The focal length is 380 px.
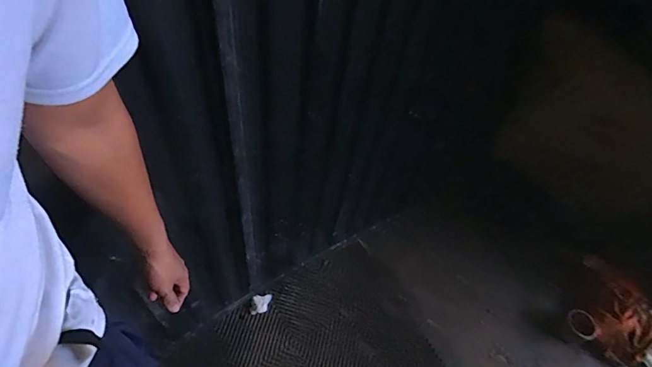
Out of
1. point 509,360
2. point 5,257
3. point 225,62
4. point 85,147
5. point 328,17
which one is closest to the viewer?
point 5,257

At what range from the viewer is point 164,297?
60.5 cm

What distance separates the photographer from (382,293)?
54.65 inches

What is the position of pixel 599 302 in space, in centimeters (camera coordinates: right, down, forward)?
(93.4, 40.8, 129.0)

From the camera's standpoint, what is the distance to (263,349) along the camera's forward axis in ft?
4.040

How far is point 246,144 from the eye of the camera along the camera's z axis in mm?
699

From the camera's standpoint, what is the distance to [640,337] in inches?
50.43

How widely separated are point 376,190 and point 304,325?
1.734 ft

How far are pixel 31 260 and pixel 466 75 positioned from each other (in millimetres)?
585

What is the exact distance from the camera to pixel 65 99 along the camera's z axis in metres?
0.319

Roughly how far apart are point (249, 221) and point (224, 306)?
46.8 centimetres

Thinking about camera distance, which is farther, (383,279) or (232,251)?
(383,279)

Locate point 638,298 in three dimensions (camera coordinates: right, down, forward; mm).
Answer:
(1058, 390, 1279)

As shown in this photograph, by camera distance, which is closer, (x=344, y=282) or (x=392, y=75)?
(x=392, y=75)

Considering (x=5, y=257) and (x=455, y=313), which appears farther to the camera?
(x=455, y=313)

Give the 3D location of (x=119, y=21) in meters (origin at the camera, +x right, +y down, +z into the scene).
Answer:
(-0.180, -0.142, 0.329)

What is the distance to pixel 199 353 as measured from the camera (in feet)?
3.954

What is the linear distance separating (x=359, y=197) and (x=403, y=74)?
568mm

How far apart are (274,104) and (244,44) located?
14.1 cm

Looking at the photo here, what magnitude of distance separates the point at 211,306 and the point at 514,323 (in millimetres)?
1026

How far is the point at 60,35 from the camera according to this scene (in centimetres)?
27.1

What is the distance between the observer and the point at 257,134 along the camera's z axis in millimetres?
694

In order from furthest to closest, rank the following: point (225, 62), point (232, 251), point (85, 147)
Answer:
point (232, 251)
point (225, 62)
point (85, 147)
